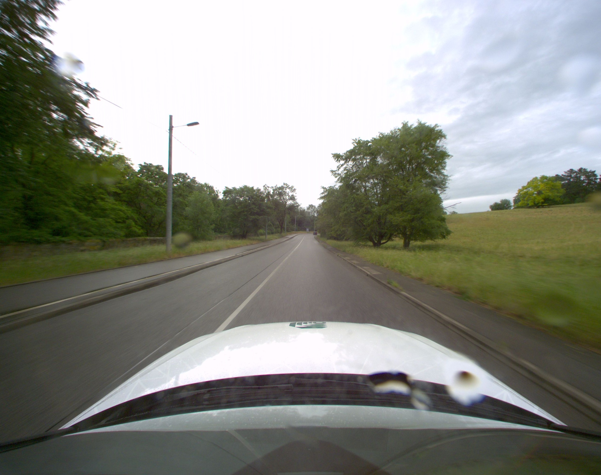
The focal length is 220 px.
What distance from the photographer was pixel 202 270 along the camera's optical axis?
10476 mm

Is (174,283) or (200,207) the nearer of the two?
(174,283)

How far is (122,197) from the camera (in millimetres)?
30930

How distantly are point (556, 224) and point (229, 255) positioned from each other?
79494mm

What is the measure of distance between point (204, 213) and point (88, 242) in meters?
14.2

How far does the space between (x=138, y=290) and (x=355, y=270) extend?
8.13 meters

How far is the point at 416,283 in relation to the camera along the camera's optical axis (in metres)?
6.76

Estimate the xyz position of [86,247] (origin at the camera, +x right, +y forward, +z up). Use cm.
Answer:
(-1302, 1340, -66)

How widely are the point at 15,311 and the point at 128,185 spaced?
27237 millimetres

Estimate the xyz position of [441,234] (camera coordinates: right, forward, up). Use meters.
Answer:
(11.93, 19.58, 0.18)

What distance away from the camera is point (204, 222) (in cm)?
2574

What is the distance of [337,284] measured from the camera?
7.25 meters

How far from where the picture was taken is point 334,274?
937 centimetres

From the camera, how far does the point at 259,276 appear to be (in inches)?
348

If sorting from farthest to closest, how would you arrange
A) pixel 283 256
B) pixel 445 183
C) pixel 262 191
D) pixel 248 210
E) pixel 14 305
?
1. pixel 262 191
2. pixel 248 210
3. pixel 445 183
4. pixel 283 256
5. pixel 14 305

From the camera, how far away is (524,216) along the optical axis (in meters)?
69.2

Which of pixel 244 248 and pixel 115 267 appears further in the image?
pixel 244 248

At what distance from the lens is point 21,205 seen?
15.1 m

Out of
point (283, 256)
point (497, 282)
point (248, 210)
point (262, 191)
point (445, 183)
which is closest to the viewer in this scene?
point (497, 282)

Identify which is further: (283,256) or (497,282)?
(283,256)

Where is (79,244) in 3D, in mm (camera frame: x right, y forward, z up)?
(-12964, 12971, -469)

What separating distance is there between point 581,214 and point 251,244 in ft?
323

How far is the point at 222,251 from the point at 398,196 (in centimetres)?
1719
